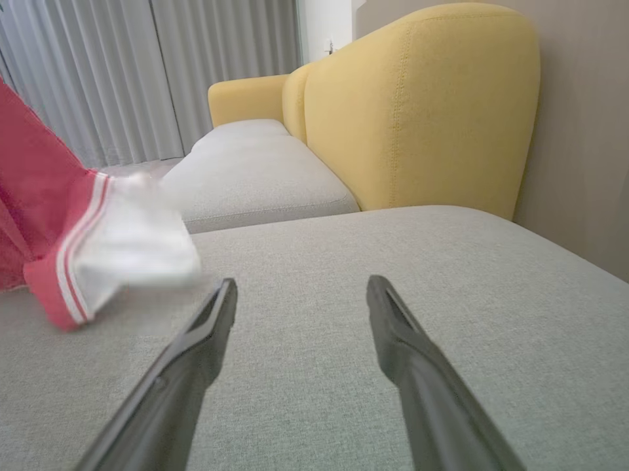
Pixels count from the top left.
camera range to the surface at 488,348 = 9.6 inches
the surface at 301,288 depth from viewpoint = 12.5 inches
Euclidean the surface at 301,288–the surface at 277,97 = 110.1 inches
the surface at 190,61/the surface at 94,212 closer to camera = The surface at 94,212
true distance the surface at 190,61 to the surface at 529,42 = 142.1 inches
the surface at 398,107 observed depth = 24.4 inches
